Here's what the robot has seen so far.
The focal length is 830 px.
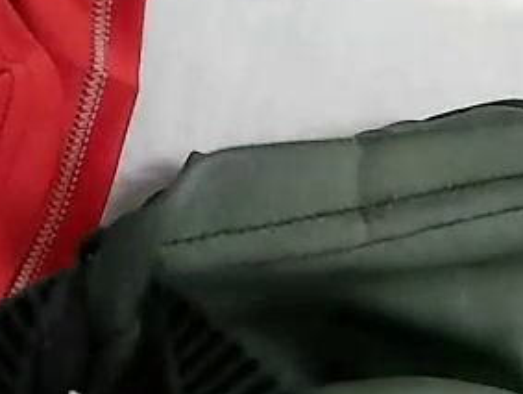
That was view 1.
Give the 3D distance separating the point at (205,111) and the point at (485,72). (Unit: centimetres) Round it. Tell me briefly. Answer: I'd say 9 cm.
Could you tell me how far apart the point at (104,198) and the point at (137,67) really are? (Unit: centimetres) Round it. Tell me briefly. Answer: It's about 4 cm.
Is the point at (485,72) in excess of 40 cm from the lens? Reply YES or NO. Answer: NO
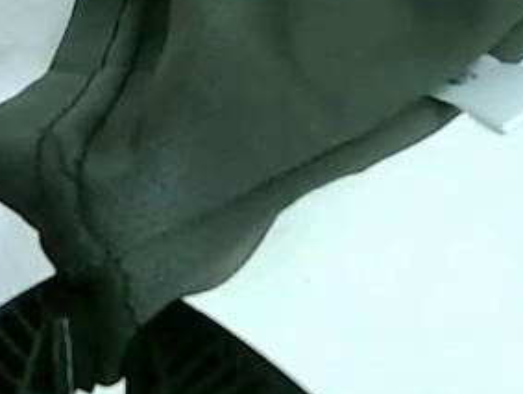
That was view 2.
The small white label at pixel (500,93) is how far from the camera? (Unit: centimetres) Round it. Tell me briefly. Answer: Maybe 17 cm.
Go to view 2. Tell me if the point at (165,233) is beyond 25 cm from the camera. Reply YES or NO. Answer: NO
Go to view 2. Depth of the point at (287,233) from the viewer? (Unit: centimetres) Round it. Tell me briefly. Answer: 24 cm, roughly.
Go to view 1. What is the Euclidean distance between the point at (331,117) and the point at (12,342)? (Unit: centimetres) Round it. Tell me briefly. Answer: Estimated: 17 cm.
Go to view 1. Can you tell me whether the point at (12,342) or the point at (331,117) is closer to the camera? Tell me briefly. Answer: I'd say the point at (12,342).
